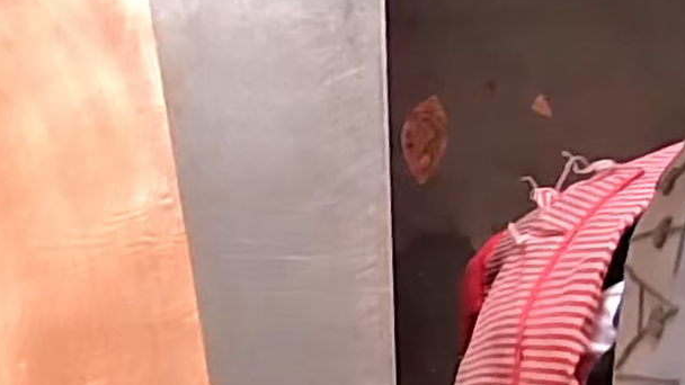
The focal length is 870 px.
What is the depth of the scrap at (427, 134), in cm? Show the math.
Opposite edges: (423, 99), (423, 184)
Actual span ≈ 15.4 cm
Span in pixels = 184 - 99 = 85 px
Distance = focal length × actual span / span in pixels = 870 × 15.4 / 85 = 157.6 cm
